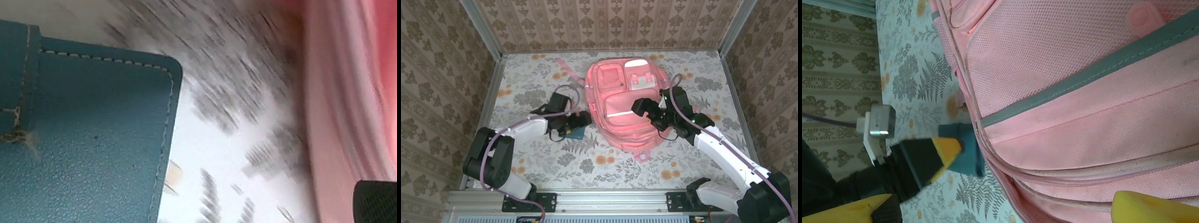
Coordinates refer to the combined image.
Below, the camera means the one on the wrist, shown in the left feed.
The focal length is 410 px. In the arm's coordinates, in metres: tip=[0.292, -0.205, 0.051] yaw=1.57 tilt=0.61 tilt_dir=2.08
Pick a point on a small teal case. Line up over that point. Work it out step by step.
Small teal case: at (27, 153)
Going straight down, the gripper lands at: (133, 175)
Error right in the picture ≈ -0.027 m
Error up in the picture ≈ 0.012 m
Picture right, in the arm's axes = (cos(yaw), sin(yaw)) = (cos(1.57), sin(1.57)) = (0.001, 1.000)
Picture up, in the arm's axes = (-sin(yaw), cos(yaw)) = (-1.000, 0.001)
Move = error right × picture right + error up × picture up = -0.027 × (0.001, 1.000) + 0.012 × (-1.000, 0.001) = (-0.012, -0.027) m
New position = tip + move = (0.292, -0.205) + (-0.012, -0.027) = (0.280, -0.232) m
Length of the move = √((-0.012)² + (-0.027)²) = 0.030 m
Lined up to begin with (within 0.02 m)? 0.030 ≥ 0.02, so no
